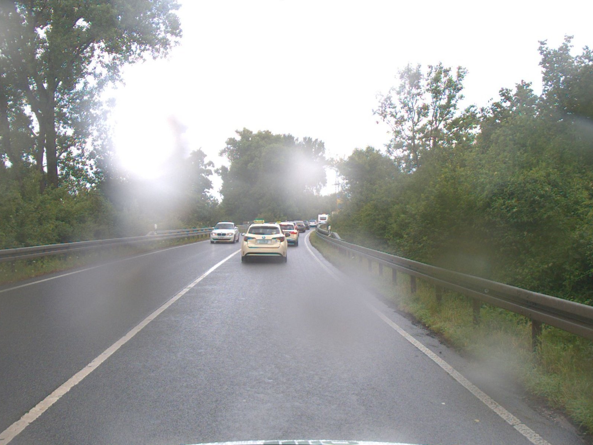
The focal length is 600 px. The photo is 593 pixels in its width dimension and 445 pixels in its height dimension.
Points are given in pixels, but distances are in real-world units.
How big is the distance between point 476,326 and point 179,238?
34.7 m

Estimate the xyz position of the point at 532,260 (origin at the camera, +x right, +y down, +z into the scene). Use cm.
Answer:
(383, 59, 982)

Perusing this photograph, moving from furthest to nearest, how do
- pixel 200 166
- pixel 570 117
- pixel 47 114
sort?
pixel 200 166, pixel 47 114, pixel 570 117

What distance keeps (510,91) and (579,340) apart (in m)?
16.0

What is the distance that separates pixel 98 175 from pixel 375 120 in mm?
26500

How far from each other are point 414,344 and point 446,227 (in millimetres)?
9476

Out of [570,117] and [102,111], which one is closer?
[570,117]

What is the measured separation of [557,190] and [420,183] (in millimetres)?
13597

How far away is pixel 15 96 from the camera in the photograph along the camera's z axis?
3972 centimetres

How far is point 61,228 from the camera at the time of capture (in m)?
22.8

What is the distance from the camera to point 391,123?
121 ft

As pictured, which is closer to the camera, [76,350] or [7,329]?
[76,350]

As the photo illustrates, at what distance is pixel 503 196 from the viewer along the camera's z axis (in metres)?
11.0

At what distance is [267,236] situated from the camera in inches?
869

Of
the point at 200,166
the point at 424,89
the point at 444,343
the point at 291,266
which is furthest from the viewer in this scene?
the point at 200,166

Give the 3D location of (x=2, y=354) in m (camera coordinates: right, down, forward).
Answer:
(-3.37, 1.44, 6.77)

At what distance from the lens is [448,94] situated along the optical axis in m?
33.9

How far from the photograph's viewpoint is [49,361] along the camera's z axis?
651cm

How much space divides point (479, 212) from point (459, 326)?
3631 millimetres

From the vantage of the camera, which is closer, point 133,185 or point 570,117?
point 570,117

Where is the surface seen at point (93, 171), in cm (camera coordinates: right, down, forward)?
(-1685, -406, 4925)

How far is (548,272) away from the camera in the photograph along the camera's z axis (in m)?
9.53

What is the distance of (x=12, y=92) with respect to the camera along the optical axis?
43715mm
